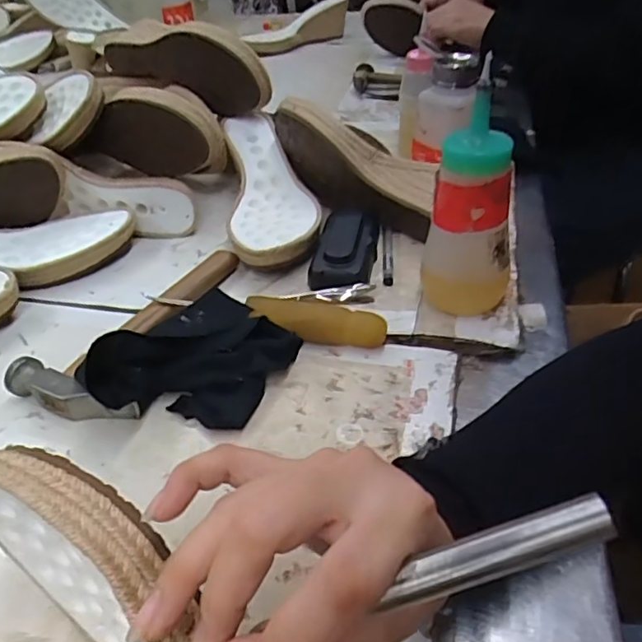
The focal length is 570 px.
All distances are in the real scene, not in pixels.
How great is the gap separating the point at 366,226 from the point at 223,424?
0.799 ft

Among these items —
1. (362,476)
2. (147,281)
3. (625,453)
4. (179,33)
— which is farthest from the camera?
(179,33)

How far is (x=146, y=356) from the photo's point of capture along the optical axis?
0.365 meters

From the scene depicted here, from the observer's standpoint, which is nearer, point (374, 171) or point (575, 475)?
point (575, 475)

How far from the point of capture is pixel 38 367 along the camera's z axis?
0.386 m

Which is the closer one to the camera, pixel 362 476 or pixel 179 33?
pixel 362 476

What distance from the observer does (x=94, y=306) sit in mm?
479

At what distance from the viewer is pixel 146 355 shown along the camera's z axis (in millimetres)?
365

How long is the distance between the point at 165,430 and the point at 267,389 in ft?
0.227

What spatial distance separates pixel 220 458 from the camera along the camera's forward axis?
0.215 metres

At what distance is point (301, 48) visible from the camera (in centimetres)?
108.5

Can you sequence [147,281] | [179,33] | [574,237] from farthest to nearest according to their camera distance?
[574,237] > [179,33] > [147,281]

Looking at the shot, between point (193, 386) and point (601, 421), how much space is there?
0.832 feet

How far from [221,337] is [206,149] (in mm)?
236

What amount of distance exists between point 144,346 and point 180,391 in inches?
1.50

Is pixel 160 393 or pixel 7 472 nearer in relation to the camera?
pixel 7 472

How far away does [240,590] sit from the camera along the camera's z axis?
175 millimetres

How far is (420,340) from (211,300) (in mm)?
156

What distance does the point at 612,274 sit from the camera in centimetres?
110.7

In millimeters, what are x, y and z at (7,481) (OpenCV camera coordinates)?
(-119, 61, 217)

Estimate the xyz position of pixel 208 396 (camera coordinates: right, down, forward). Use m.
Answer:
(-0.072, 0.049, 0.368)

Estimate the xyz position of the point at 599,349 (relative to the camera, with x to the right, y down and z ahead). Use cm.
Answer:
(16.7, 1.7, 34.4)

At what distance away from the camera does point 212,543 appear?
18.6 centimetres
